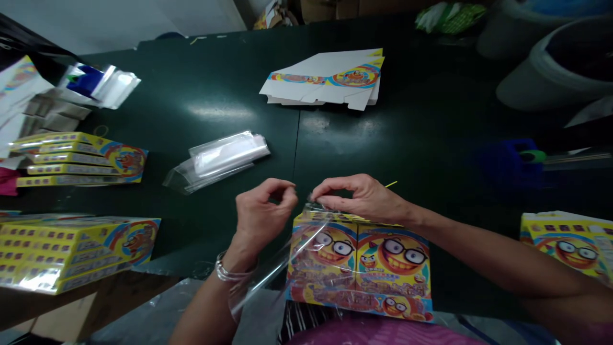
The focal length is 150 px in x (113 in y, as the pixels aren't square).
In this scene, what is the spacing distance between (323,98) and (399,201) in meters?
0.45

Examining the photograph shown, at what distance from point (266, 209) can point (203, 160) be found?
1.308 feet

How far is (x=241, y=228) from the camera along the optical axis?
183 mm

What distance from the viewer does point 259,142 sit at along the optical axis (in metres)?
0.44

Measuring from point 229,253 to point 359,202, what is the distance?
18.1cm

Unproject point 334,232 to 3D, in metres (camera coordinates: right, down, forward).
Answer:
(0.046, 0.122, 0.232)

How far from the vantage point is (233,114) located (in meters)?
0.52

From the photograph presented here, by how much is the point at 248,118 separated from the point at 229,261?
51.3 centimetres

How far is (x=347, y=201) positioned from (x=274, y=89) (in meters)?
0.52

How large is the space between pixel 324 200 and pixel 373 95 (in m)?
0.46

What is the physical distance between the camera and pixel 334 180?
0.18 m

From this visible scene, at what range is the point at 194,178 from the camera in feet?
1.51

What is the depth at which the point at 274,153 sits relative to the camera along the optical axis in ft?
1.50

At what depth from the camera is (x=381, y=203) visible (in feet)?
0.54

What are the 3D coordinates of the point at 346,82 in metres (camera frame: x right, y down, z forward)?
(0.126, -0.358, 0.452)

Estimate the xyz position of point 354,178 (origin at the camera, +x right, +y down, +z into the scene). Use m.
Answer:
(0.058, 0.010, 0.176)

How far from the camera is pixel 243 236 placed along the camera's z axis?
0.18 metres

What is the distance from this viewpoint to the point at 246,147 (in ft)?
1.46
